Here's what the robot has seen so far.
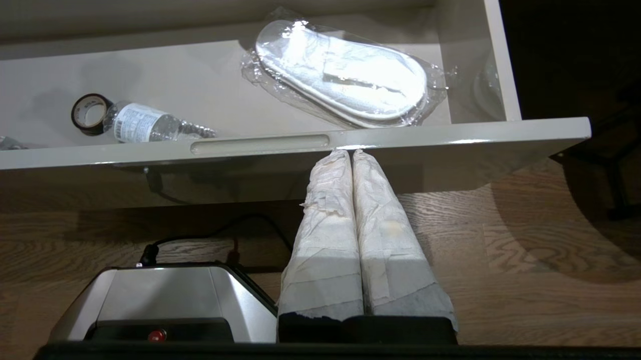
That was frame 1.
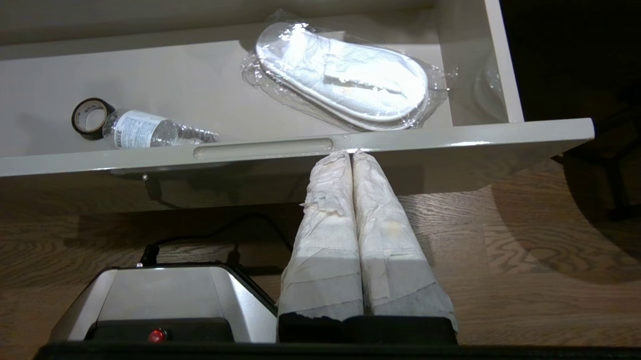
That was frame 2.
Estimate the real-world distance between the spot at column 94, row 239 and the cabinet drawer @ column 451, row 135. roughly 0.963 metres
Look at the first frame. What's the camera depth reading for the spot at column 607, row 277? roughly 0.815 metres
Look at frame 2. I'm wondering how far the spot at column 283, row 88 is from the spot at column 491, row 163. roughly 0.331 metres
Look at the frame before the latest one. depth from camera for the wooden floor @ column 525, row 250 roughly 0.815 metres
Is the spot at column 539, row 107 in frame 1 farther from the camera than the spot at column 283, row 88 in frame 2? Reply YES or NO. YES
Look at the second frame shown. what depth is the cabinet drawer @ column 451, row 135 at roughly 0.276 metres
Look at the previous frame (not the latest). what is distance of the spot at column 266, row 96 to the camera roughly 0.523 metres
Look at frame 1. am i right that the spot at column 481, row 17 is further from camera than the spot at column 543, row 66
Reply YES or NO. NO
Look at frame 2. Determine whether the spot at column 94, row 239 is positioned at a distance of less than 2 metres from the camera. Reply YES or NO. YES
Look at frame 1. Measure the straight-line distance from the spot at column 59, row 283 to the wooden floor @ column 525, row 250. roughly 1.218 metres
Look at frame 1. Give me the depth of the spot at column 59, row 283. roughly 0.847 metres
